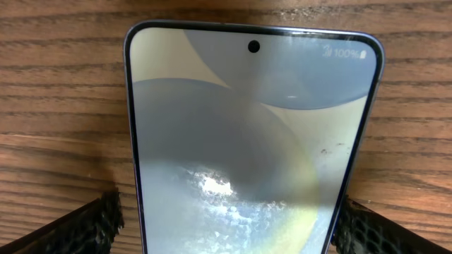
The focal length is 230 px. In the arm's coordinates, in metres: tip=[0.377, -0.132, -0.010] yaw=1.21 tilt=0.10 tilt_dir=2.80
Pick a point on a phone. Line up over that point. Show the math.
Phone: pixel (251, 94)
Where the gripper would land: (224, 208)
Gap right in the image ≈ 0.008 m
Gap up in the image ≈ 0.049 m
Image right, in the arm's axes = (cos(yaw), sin(yaw)) = (cos(1.21), sin(1.21)) = (0.353, 0.936)
Image up, in the arm's axes = (-sin(yaw), cos(yaw)) = (-0.936, 0.353)
Move = gap right * image right + gap up * image up = 0.008 * (0.353, 0.936) + 0.049 * (-0.936, 0.353) = (-0.043, 0.025) m
New position = tip + move = (0.377, -0.132) + (-0.043, 0.025) = (0.334, -0.107) m
Length of the move = sqrt((-0.043)^2 + 0.025^2) = 0.050 m
Lined up to begin with (within 0.02 m)? 0.050 >= 0.02, so no
